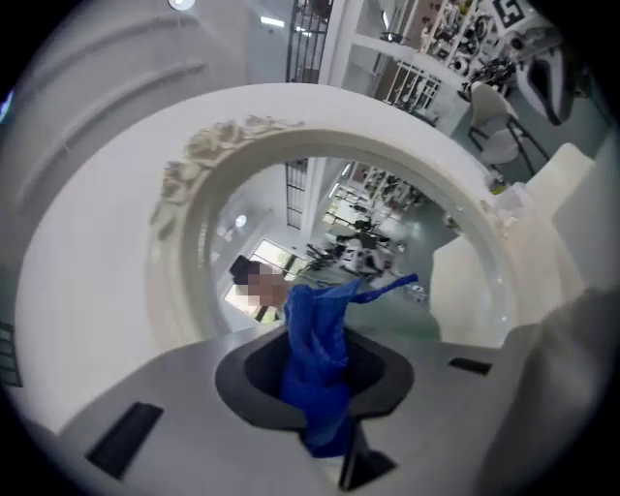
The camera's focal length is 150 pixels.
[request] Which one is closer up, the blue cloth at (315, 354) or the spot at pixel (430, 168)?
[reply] the blue cloth at (315, 354)
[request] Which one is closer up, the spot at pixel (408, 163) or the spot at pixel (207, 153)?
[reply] the spot at pixel (207, 153)
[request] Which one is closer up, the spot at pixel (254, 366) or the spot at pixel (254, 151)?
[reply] the spot at pixel (254, 366)
